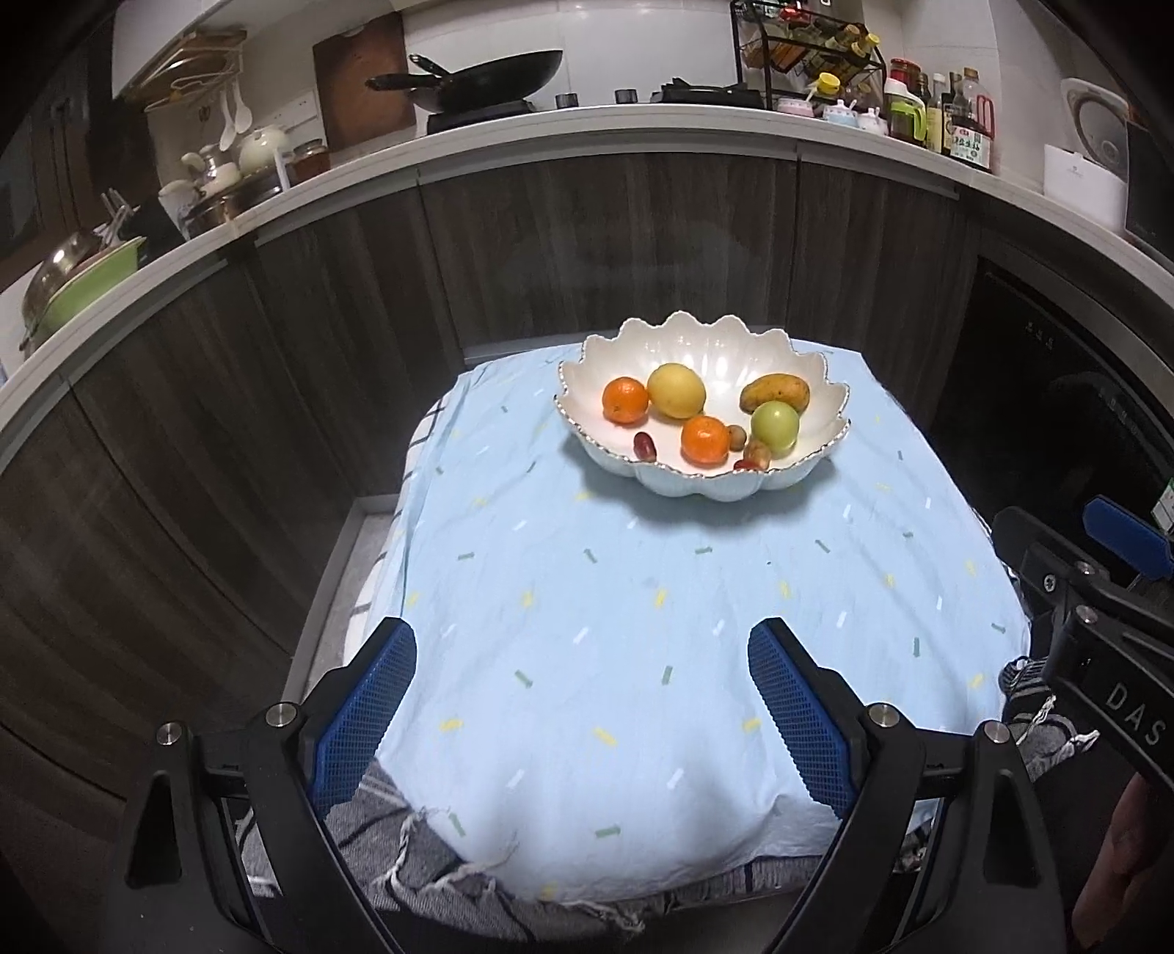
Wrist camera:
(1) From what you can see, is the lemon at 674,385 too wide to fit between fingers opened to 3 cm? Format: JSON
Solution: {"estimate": true}
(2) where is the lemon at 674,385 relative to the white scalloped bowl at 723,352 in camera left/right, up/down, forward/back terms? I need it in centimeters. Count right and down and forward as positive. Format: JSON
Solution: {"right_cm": -7.6, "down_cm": 6.1, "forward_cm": -6.7}
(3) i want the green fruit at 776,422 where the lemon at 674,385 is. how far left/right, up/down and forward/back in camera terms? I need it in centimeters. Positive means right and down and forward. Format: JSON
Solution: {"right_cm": -8.8, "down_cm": -4.1, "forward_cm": 4.3}
